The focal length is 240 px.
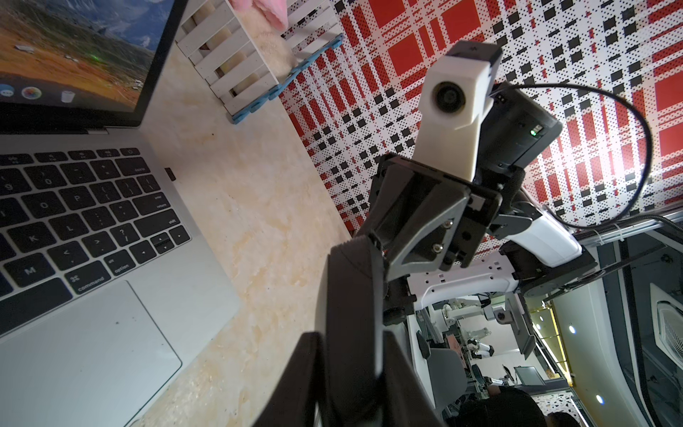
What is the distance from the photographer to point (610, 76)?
0.559m

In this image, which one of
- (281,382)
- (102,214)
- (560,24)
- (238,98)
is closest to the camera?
(281,382)

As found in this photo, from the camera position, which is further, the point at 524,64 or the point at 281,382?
the point at 524,64

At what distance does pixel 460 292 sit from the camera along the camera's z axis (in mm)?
457

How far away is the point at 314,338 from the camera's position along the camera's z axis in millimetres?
86

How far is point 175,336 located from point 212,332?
0.117 ft

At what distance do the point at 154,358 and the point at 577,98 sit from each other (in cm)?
89.9

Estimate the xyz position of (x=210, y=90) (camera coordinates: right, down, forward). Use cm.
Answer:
(-21.7, -18.2, 38.7)

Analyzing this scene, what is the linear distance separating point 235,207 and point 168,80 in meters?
0.178

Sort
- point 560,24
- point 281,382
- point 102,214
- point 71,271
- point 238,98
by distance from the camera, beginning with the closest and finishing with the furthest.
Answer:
1. point 281,382
2. point 71,271
3. point 102,214
4. point 238,98
5. point 560,24

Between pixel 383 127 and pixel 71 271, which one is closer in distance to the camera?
pixel 71 271

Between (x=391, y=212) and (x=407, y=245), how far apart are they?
0.031m

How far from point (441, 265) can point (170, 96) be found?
373mm

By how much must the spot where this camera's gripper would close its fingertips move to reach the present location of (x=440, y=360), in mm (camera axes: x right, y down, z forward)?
(572, 791, 1344)

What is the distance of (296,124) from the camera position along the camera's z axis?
2.328 feet

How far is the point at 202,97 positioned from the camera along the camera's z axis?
36.5 centimetres

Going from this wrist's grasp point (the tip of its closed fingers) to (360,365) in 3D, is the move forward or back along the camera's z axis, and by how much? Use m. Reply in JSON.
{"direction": "back", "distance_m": 0.027}

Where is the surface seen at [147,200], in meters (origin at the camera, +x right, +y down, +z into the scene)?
(-0.190, -0.009, 0.231)

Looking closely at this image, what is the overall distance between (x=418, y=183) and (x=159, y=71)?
0.838 ft

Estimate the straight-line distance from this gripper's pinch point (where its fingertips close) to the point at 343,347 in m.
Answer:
0.027

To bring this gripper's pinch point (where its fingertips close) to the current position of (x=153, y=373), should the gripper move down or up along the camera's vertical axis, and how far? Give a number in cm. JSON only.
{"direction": "down", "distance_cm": 7.0}

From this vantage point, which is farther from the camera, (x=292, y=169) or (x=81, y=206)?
(x=292, y=169)

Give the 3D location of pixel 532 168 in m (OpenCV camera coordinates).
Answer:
(0.513, -0.110, 0.657)

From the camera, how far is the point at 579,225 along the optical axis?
0.694 meters

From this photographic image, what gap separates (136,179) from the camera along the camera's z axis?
22.9cm

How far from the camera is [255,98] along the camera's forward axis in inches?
15.53

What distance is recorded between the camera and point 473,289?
1.485 ft
